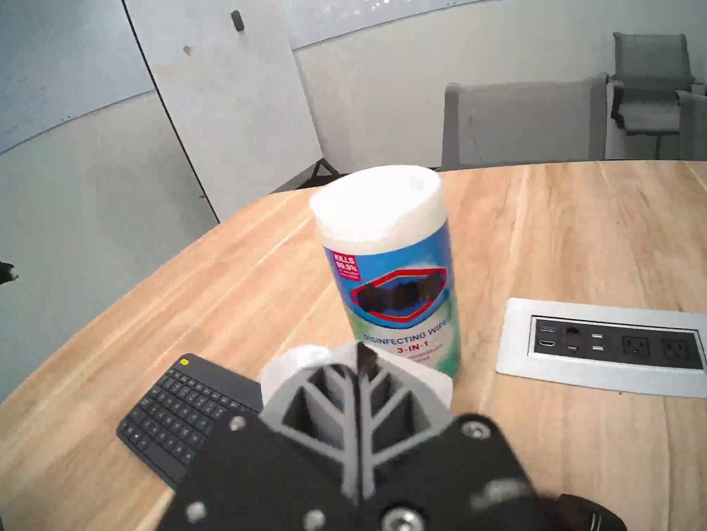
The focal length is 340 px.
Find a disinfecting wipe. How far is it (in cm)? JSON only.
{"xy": [382, 216], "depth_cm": 22.9}
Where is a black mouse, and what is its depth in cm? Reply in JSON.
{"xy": [599, 524], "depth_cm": 18.1}
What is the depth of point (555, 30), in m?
1.829
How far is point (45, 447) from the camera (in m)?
0.382
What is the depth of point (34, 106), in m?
1.314
